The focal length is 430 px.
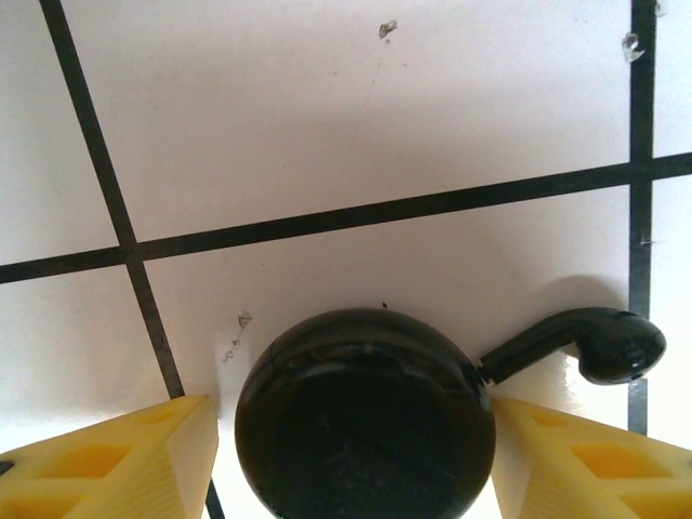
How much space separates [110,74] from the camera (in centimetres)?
7.8

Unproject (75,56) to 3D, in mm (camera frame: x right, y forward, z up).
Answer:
(-49, 78, 38)

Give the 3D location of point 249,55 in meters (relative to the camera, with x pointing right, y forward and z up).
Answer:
(-0.017, 0.076, 0.037)

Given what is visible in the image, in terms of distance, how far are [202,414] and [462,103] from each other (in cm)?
7.9

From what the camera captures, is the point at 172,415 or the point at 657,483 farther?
the point at 172,415

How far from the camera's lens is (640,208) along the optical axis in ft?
0.256

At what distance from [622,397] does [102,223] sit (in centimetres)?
11.4

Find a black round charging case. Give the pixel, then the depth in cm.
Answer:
[363, 415], 7.4 cm

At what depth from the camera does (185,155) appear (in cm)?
8.2

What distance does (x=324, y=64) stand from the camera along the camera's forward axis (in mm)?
75

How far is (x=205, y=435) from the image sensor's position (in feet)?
0.296

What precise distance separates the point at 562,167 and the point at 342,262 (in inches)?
1.75

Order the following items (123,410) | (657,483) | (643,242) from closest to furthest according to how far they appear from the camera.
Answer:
(657,483), (643,242), (123,410)

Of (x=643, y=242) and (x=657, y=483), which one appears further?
(x=643, y=242)

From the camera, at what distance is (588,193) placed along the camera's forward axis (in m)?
0.078

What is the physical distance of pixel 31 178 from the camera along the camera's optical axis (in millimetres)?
85

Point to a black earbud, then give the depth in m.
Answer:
[611,346], 0.079 m

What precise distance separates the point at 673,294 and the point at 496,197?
0.131 feet

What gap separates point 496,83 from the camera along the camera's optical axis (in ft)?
0.242
